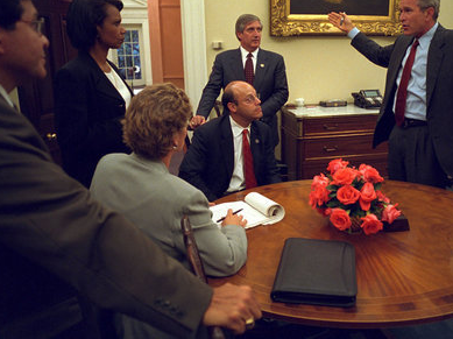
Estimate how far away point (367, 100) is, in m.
4.418
